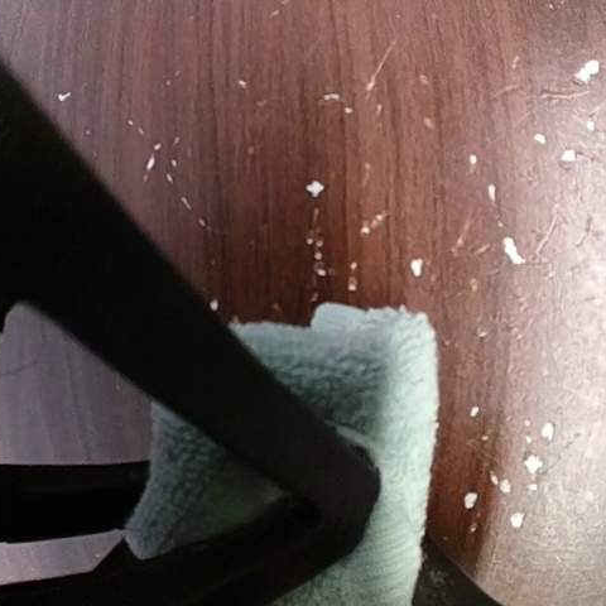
Q: If the hand keeps moving straight where it points, how far until the fingertips are level with the mint green towel at pixel column 362, row 366, in cm?
A: 0.9 centimeters
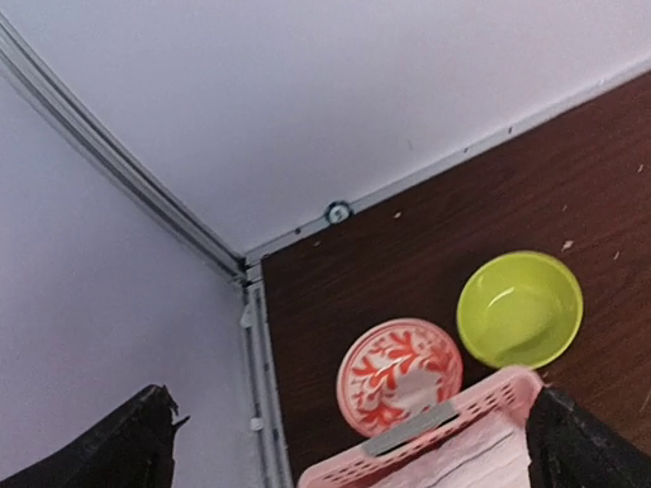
Q: If the hand keeps moving straight where it points, how far until the fingertips are level with the pink basket at pixel column 509, row 392, in cm?
A: 14.1 centimeters
